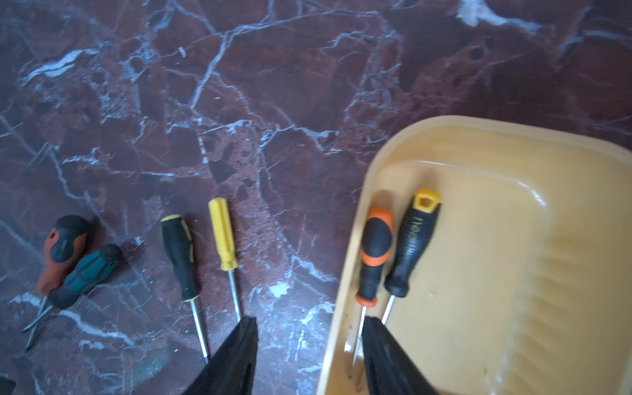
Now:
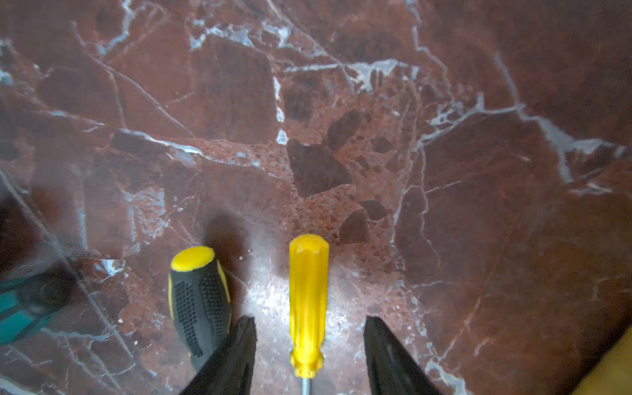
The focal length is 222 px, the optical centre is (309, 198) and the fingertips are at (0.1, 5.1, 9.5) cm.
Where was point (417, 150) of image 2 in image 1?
[259, 152]
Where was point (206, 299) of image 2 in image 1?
[176, 233]
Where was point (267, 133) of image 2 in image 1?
[199, 159]
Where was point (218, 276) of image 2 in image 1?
[182, 226]
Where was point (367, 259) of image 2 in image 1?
[251, 207]
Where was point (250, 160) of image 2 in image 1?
[194, 173]
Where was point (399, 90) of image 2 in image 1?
[246, 130]
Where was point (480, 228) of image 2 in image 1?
[294, 179]
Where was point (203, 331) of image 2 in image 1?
[176, 249]
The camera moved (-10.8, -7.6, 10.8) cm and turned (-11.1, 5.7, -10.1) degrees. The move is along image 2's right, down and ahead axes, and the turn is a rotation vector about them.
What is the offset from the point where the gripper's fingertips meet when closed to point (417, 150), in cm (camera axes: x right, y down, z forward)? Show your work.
Match in image 1: (259, 152)
Lens distortion: small
With the camera's turn undone = (259, 152) rotated by (11.1, -5.7, 10.1) degrees = (245, 92)
Parallax in x = 245 − 417 = -172 px
Pixels from centre = 245 − 309 = -64 px
Depth = (focal length × move right − pixels from centre × move ahead) / parallax = (222 × (-10.8) − (-64) × 10.8) / (-172) = (-2397.6 − (-691.2)) / (-172) = -1706.4 / (-172) = 9.9 cm
Right of the camera ≈ 4.8 cm
Down from the camera ≈ -2.0 cm
From the fingertips = (right, down, depth) − fingertips = (4.8, -2.0, 9.9) − (0.1, 5.1, 9.5) = (4.7, -7.1, 0.4) cm
Would closing now pinch that exact spot? no
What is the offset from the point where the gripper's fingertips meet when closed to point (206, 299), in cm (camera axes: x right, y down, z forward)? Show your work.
Match in image 1: (176, 233)
Lens distortion: small
With the camera's turn undone = (176, 233) rotated by (11.1, -5.7, 10.1) degrees = (144, 163)
Parallax in y = 163 − 299 = -136 px
Pixels from centre = 163 − 198 = -35 px
Depth = (focal length × move down − pixels from centre × move ahead) / parallax = (222 × (-7.6) − (-35) × 10.8) / (-136) = (-1687.2 − (-378)) / (-136) = -1309.2 / (-136) = 9.6 cm
Right of the camera ≈ -4.5 cm
Down from the camera ≈ 4.1 cm
From the fingertips = (right, down, depth) − fingertips = (-4.5, 4.1, 9.6) − (0.1, 5.1, 9.5) = (-4.6, -1.0, 0.1) cm
Would closing now pinch that exact spot? maybe
